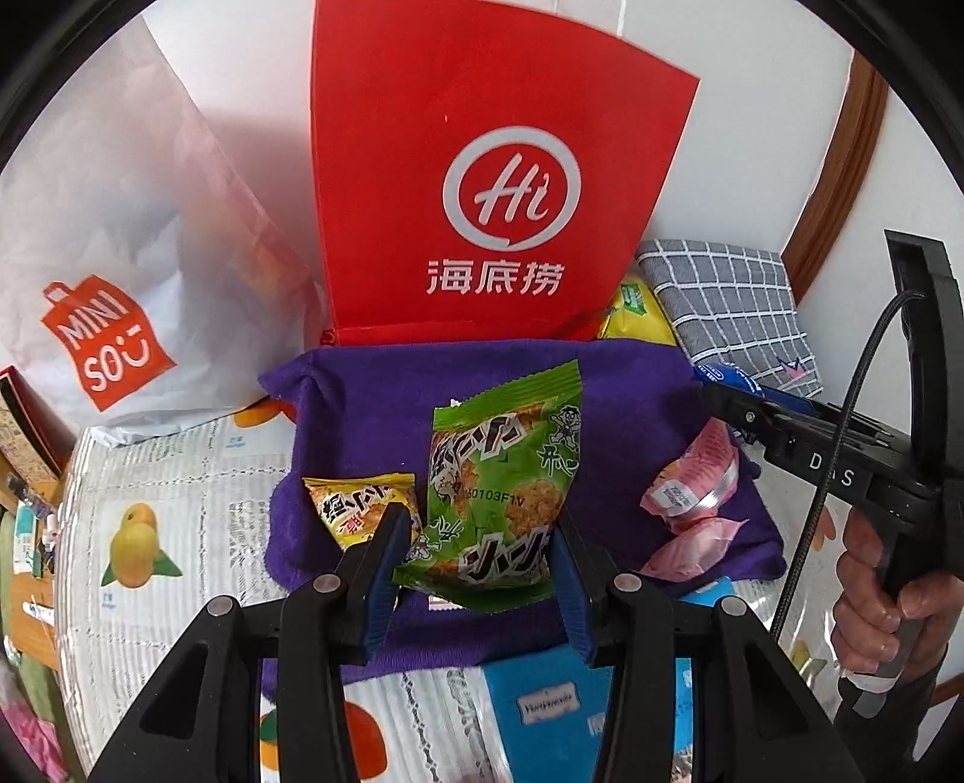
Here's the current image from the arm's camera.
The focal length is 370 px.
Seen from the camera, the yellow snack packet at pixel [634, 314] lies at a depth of 32 cm.
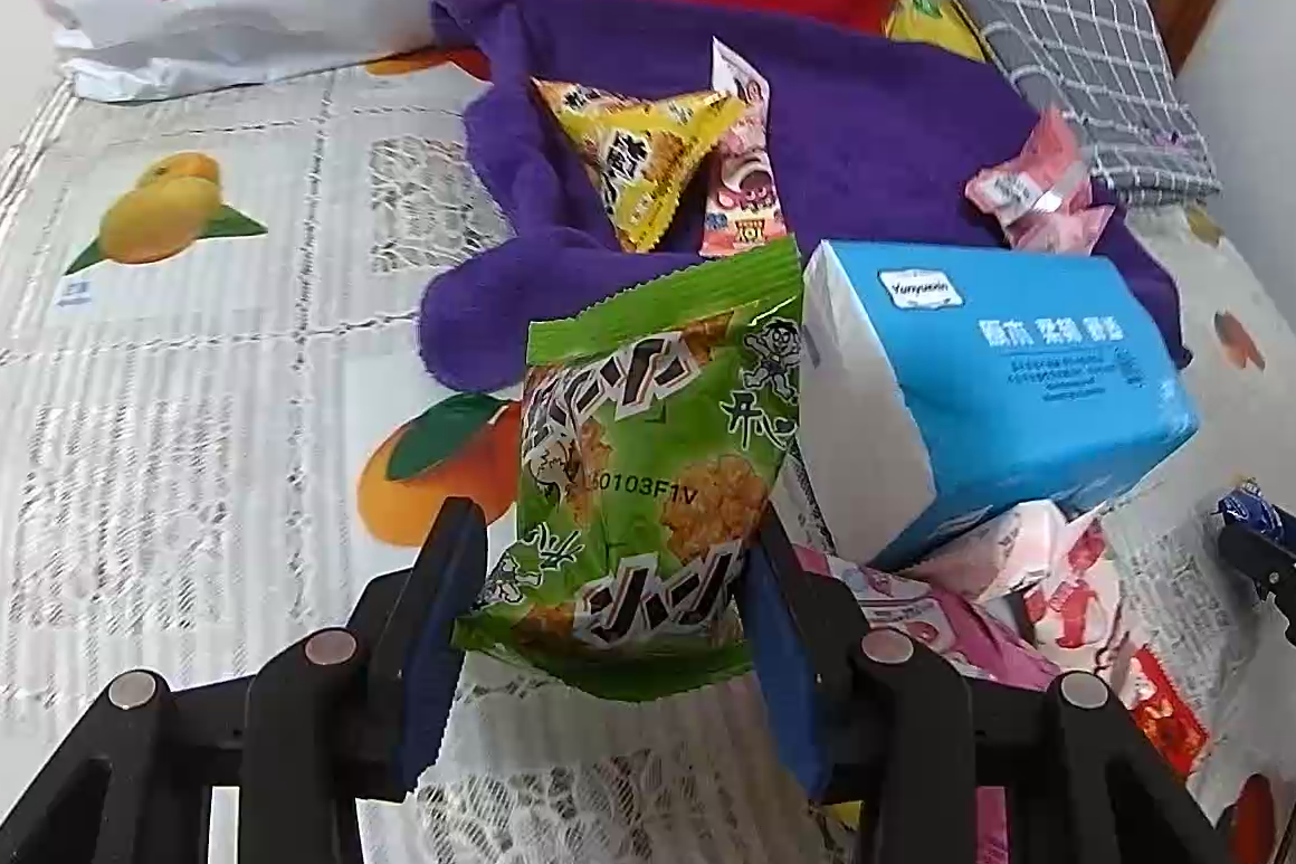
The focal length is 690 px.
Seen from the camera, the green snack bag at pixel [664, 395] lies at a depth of 10 cm.
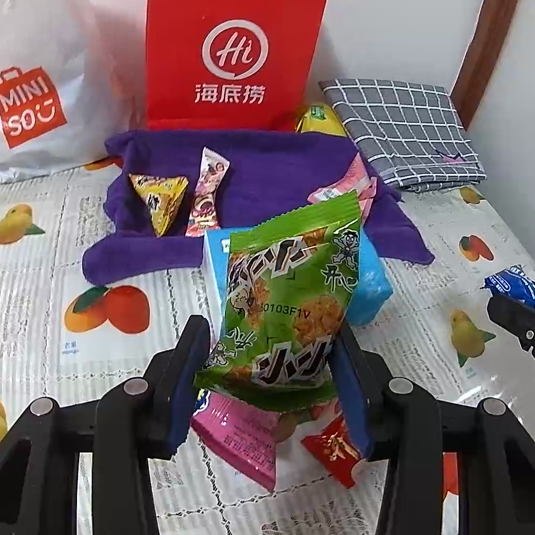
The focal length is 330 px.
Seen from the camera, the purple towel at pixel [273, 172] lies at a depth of 44 cm.
